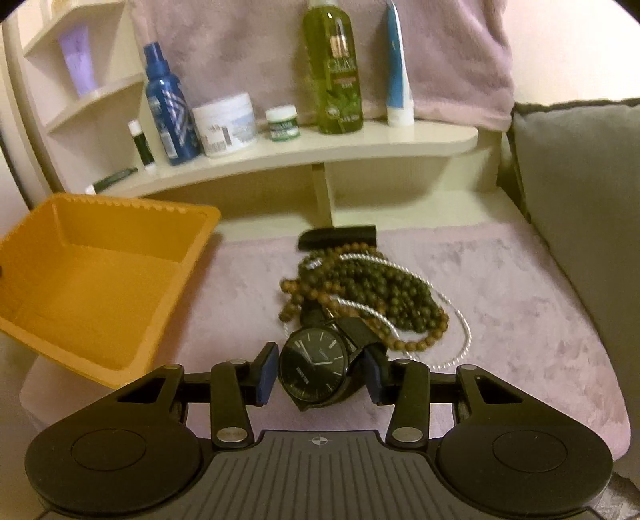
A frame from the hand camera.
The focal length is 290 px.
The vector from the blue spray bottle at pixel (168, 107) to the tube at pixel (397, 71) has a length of 26 centimetres.
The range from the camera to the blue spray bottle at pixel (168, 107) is 28 centimetres.
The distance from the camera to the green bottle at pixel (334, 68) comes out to 25 centimetres.
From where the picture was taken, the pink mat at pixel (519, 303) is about 23 centimetres away.
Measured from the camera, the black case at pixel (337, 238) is 31 centimetres away.
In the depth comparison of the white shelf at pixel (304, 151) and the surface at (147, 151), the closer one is the white shelf at pixel (304, 151).
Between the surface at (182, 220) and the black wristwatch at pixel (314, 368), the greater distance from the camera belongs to the surface at (182, 220).
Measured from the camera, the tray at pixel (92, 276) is 31 centimetres away.
